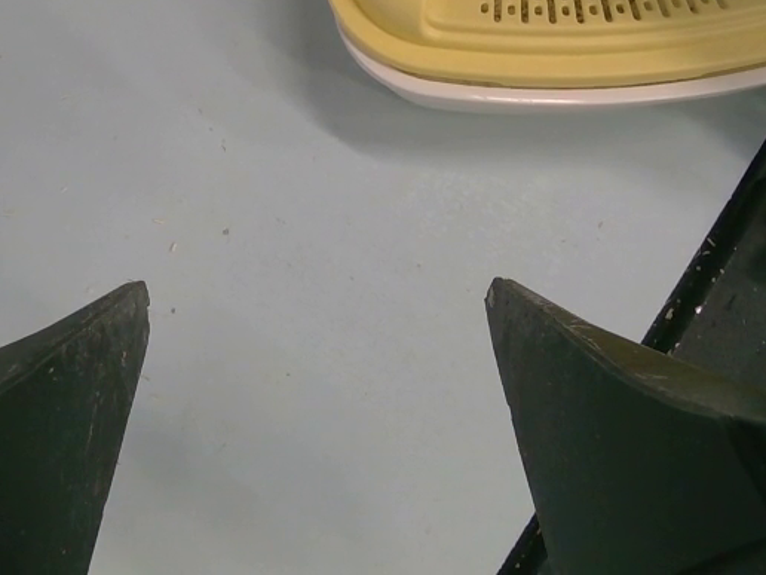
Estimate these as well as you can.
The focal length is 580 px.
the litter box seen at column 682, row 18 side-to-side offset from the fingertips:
17.1 cm right.
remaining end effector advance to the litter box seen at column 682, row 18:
16.5 cm.
